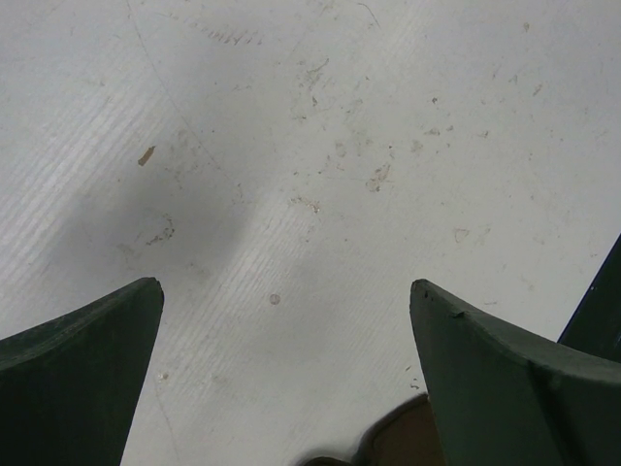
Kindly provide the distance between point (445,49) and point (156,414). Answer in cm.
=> approximately 29.0 centimetres
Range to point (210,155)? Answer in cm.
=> approximately 23.1 centimetres
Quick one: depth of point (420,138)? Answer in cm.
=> approximately 28.0 centimetres
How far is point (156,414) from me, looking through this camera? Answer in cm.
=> approximately 23.8 centimetres
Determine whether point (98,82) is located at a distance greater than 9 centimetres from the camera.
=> yes
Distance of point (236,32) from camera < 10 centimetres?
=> no
